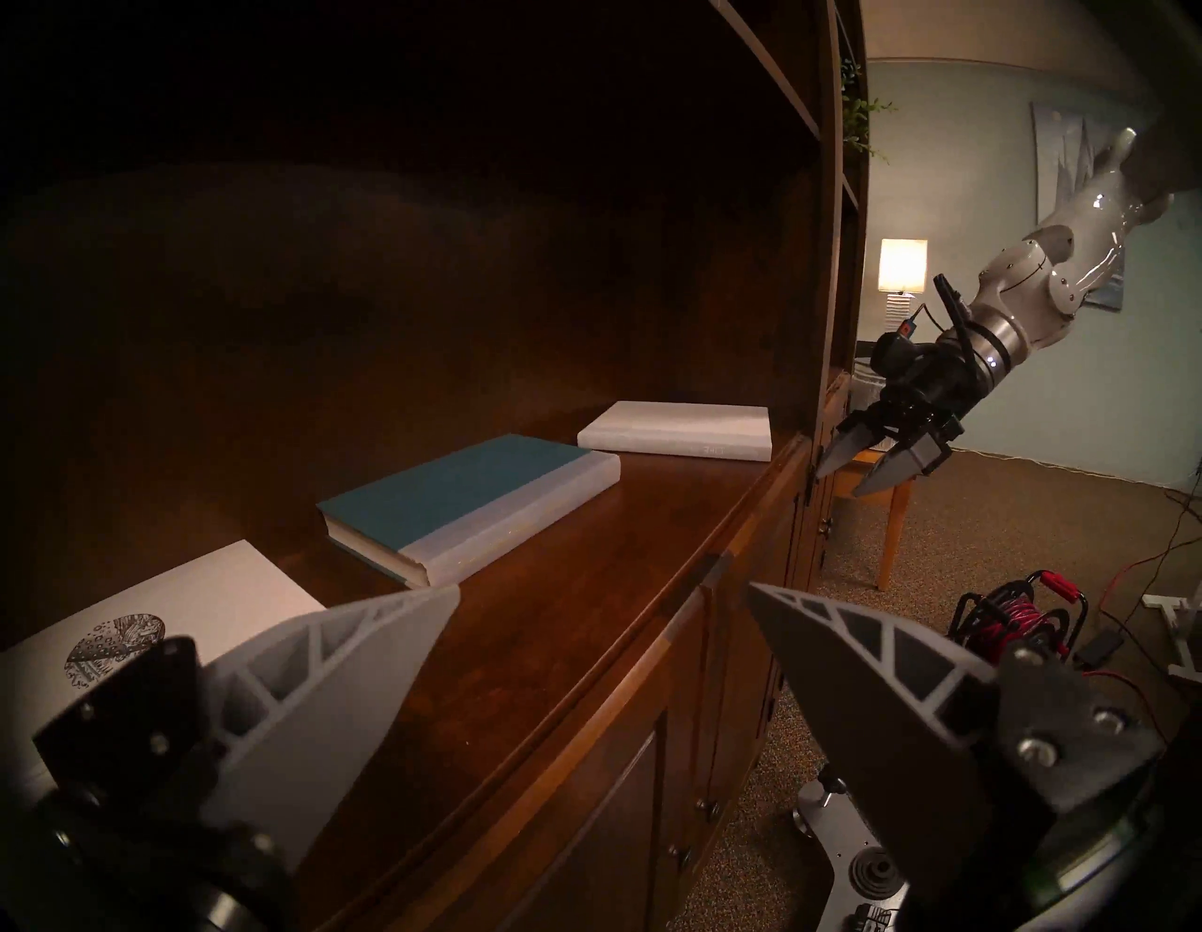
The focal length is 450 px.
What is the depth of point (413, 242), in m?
0.407
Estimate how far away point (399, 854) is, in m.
0.151
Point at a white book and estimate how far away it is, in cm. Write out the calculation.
Position in the image: (720, 431)
Edges: (591, 423), (770, 434)
Size in the image = √((770 - 591)² + (434 - 423)²) = 179 px
True size ≈ 23.4 cm
Distance from the camera = focal length × true size / size in the image = 450 × 23.4 / 179 = 58.8 cm
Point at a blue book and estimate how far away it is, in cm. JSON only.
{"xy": [432, 522], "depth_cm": 34.5}
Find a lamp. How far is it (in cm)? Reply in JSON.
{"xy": [903, 257], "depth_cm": 231.1}
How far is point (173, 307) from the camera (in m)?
0.258
